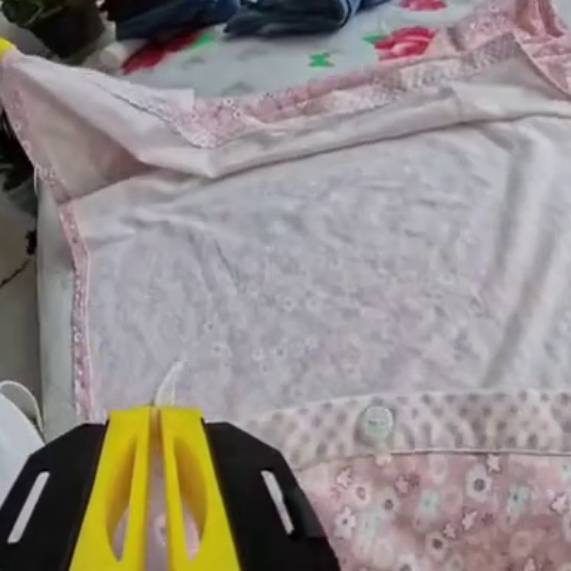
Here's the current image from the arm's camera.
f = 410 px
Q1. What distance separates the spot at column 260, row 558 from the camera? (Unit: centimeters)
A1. 6.5 cm

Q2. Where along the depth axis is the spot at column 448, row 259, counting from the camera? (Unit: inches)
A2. 10.7 in

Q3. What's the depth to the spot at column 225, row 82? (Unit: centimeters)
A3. 53.0 cm

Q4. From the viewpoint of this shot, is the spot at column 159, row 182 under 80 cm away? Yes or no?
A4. Yes

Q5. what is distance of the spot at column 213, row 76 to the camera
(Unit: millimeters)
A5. 553 mm

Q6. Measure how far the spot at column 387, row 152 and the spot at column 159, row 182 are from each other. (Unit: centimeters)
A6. 20.0 cm

